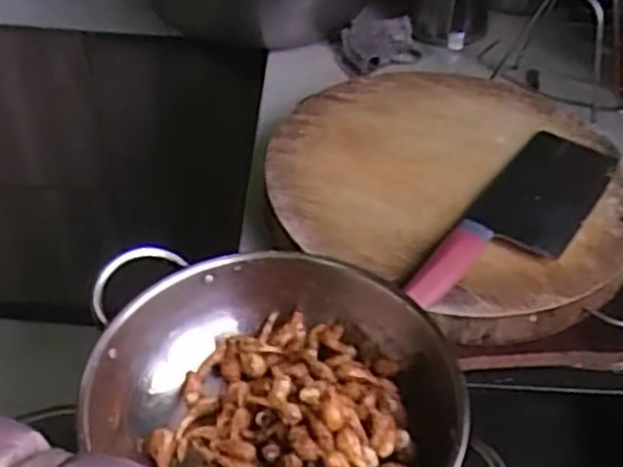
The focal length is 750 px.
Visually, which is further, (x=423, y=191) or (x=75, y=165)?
(x=75, y=165)

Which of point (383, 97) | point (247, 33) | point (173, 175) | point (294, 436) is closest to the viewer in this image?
point (294, 436)

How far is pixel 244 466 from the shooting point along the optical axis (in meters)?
0.48

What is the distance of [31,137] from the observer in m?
1.25

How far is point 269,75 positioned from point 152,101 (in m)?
0.23

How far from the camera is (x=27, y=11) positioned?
3.599 ft

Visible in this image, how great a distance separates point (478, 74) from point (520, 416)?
464 mm

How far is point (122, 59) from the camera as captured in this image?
1.14m

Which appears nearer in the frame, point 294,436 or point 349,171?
point 294,436

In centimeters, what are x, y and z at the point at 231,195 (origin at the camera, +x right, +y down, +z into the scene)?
(-13.7, -6.4, 128.1)

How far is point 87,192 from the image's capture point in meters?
1.34

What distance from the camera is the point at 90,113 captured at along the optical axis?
3.944ft

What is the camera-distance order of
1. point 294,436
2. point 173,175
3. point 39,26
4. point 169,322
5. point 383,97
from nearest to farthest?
point 294,436 < point 169,322 < point 383,97 < point 39,26 < point 173,175

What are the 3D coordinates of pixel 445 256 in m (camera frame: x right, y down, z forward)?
(0.108, 0.018, 0.600)

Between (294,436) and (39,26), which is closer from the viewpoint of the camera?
(294,436)

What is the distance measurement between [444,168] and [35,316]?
120.7 centimetres

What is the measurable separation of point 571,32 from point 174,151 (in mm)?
627

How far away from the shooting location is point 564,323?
0.63 m

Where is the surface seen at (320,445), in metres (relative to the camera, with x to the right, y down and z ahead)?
(0.005, 0.131, 0.463)

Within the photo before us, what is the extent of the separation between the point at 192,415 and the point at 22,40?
0.79 meters

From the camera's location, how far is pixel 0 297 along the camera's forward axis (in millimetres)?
1604

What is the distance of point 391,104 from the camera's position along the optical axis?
83.2 centimetres

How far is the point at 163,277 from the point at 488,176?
0.35 m
